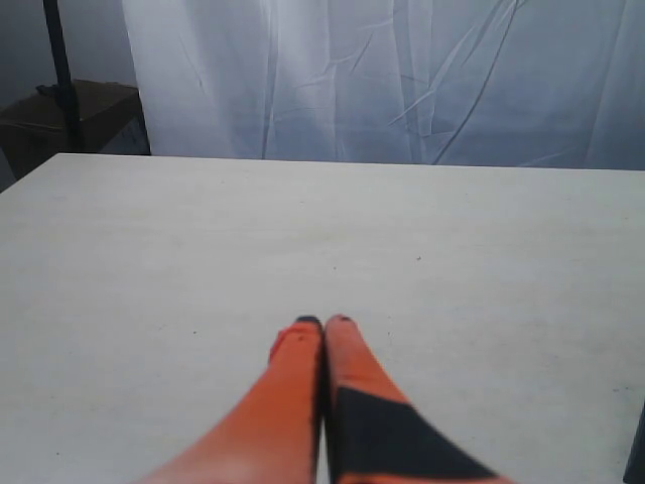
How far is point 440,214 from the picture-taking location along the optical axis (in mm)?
568

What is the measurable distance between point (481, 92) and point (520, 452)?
1.928 ft

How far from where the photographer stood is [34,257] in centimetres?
49.2

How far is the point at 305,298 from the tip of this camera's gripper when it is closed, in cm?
31.8

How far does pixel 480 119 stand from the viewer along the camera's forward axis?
79.0 cm

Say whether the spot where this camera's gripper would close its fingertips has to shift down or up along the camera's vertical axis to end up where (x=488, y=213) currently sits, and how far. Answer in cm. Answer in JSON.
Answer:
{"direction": "up", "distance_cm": 3.9}

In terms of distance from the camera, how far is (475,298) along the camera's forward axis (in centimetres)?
43.5

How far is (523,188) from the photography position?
0.628 metres

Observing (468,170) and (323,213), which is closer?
(323,213)

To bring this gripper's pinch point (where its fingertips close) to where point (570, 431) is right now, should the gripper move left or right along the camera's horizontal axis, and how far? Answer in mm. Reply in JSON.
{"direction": "right", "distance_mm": 158}

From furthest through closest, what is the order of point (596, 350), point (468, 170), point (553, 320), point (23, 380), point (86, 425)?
point (468, 170), point (553, 320), point (596, 350), point (23, 380), point (86, 425)

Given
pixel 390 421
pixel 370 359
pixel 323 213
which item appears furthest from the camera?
pixel 323 213

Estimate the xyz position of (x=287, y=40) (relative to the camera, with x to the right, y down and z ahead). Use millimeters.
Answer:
(-50, -270, 753)

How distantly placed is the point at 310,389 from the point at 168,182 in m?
0.596

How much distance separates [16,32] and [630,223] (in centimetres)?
99.8

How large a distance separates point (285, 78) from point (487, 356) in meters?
0.547

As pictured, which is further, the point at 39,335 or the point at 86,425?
the point at 39,335

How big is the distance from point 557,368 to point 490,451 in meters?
0.097

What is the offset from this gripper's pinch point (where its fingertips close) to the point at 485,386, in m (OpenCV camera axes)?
(0.114, 0.086, 0.232)

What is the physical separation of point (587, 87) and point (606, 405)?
56.3 centimetres

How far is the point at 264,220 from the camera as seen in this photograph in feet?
1.823

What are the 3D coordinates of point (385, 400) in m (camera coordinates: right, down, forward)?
(0.011, 0.029, 0.081)

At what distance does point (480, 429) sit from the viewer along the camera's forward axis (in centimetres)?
32.1

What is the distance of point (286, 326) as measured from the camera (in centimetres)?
40.3

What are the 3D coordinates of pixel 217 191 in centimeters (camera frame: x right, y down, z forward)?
(-12.9, -3.6, 61.8)

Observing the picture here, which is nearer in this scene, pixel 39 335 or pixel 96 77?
pixel 39 335

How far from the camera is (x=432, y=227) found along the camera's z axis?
21.39 inches
